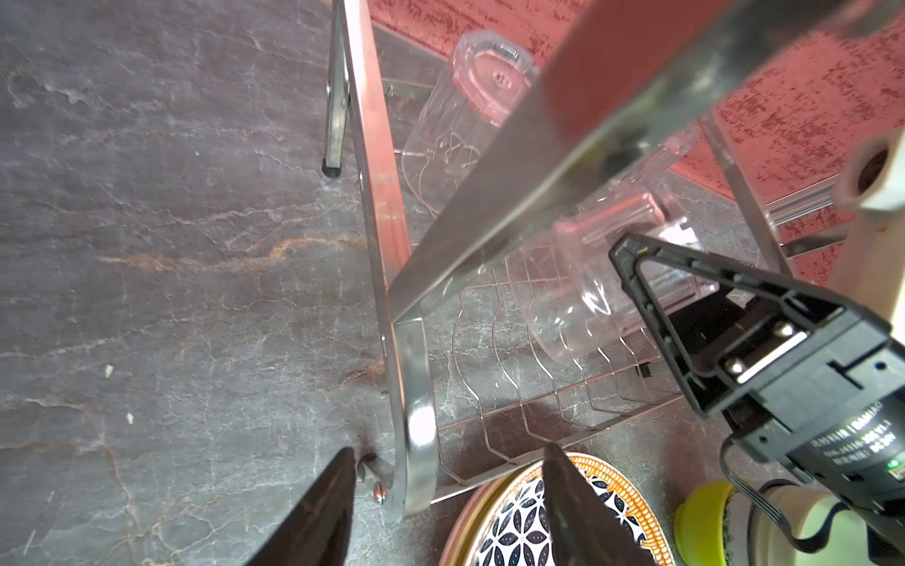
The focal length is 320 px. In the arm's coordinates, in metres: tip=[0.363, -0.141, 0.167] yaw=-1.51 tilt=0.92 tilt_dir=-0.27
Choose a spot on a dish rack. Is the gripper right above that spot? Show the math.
Dish rack: at (385, 196)
Going straight down, the gripper lands at: (429, 460)
Error right in the image ≈ -0.024 m
Error up in the image ≈ 0.087 m
Image right, in the arm's axes = (cos(yaw), sin(yaw)) = (cos(-1.51), sin(-1.51)) = (0.061, -0.998)
Image up, in the arm's axes = (-sin(yaw), cos(yaw)) = (0.998, 0.061)
Move = error right × image right + error up × image up = -0.024 × (0.061, -0.998) + 0.087 × (0.998, 0.061) = (0.085, 0.029) m
Goal = tip + move = (0.363, -0.141) + (0.085, 0.029) = (0.448, -0.112) m
Length of the move = √(0.085² + 0.029²) = 0.090 m
Lined up (within 0.02 m)? 0.090 ≥ 0.02, so no
